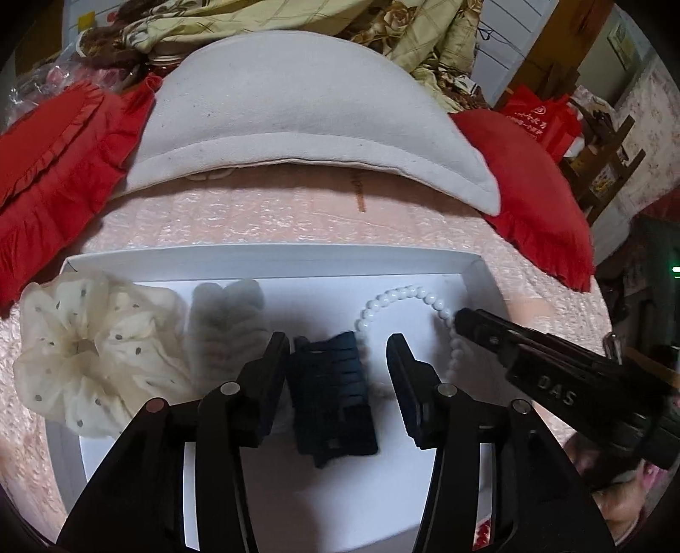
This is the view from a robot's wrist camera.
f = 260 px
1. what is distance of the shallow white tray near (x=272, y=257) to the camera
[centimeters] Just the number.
16.3
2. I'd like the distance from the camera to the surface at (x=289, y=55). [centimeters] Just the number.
17.5
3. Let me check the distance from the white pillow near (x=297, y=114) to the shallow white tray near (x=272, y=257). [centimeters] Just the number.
11.4
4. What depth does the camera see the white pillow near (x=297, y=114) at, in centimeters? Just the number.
17.2
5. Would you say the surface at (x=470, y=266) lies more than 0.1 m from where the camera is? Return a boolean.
True
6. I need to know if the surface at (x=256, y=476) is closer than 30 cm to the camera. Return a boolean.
True
